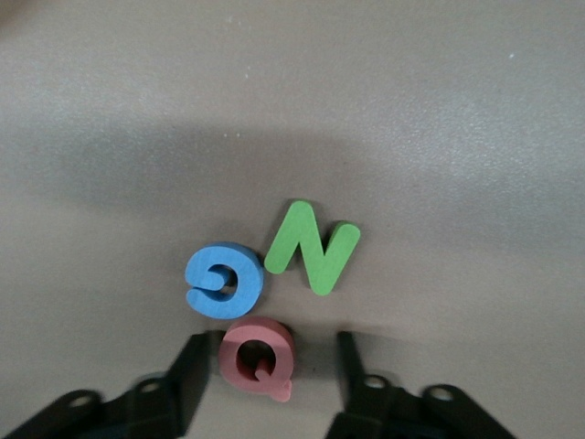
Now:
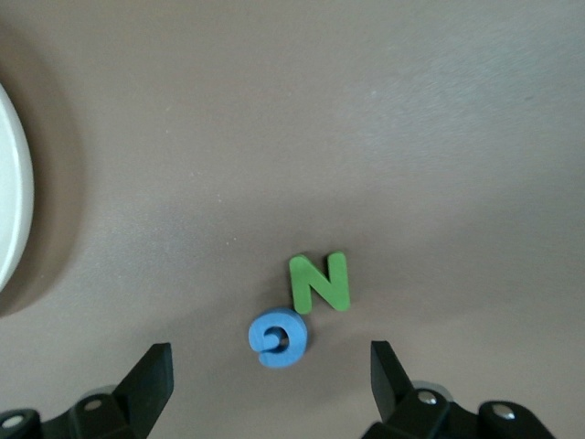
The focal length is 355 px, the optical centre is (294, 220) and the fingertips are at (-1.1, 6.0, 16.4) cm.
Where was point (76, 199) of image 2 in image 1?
out of view
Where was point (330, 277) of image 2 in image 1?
[328, 248]
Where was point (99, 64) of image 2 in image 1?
out of view
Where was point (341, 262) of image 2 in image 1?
[351, 239]
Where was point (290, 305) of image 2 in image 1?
[259, 253]
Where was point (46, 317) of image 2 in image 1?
out of view
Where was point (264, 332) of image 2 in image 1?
[211, 266]
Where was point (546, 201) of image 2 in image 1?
out of view
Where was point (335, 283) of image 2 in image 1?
[329, 258]
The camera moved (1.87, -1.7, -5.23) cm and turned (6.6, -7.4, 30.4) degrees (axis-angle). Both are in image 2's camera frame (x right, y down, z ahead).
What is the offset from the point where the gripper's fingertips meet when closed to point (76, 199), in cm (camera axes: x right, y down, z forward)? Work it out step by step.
Same point in image 1: out of view, so can't triangulate
Estimated depth ≈ 20.5 cm
Right of the camera ≈ -12.8 cm
Down from the camera ≈ -1.2 cm
Offset = (right, down, depth) - fingertips = (-12.8, -1.2, 20.5) - (-1.1, 6.0, 16.4) = (-11.7, -7.2, 4.1) cm
Between the fingers? no
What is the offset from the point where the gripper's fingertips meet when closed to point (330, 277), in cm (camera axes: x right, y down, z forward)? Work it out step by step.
Same point in image 1: (328, 248)
Lens distortion: small
Without the rotation = (328, 248) rotated by (-6.6, 7.4, -30.4) degrees = (395, 255)
Shift in x = 395 - 330 = 65 px
Pixels from centre = 395 - 294 = 101 px
Depth = (focal length × move right - pixels from centre × move ahead) / shift = (355 × 1.87 - 101 × (-5.23)) / 65 = (663.85 - (-528.23)) / 65 = 1192.08 / 65 = 18.3 cm
Right of the camera = (x - centre x) × depth / focal length = (330 - 294) × 18.3 / 355 = 1.9 cm
Down from the camera = (y - centre y) × depth / focal length = (277 - 220) × 18.3 / 355 = 2.9 cm
Offset = (right, down, depth) - fingertips = (1.9, 2.9, 18.3) - (-1.1, 6.0, 16.4) = (3.0, -3.1, 1.9) cm
Between the fingers? no
